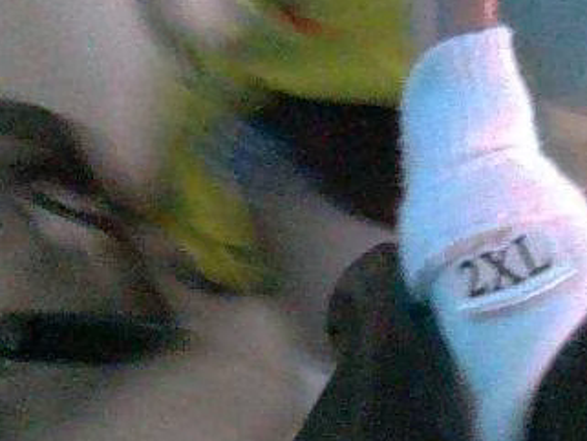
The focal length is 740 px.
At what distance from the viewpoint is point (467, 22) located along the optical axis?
0.287ft

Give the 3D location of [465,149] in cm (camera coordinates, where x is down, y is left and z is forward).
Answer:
(-0.8, -1.8, 7.8)

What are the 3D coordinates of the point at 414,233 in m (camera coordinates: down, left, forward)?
(0.001, -0.013, 0.078)

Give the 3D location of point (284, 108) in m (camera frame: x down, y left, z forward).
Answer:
(-0.083, 0.005, 0.566)

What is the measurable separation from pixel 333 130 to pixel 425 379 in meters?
0.501

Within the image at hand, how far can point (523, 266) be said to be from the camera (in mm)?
70

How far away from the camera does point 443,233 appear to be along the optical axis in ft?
0.246

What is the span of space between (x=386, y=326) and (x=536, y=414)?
0.017 metres

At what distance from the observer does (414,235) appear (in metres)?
0.078

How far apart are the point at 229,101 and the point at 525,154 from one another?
51.3 cm

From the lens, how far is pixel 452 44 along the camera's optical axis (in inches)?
3.26

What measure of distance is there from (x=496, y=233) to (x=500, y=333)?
0.010 m

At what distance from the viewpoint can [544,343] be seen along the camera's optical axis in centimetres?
6.8

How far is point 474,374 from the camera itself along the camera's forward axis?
0.226ft

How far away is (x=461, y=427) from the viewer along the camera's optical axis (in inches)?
2.56

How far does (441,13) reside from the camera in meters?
0.088
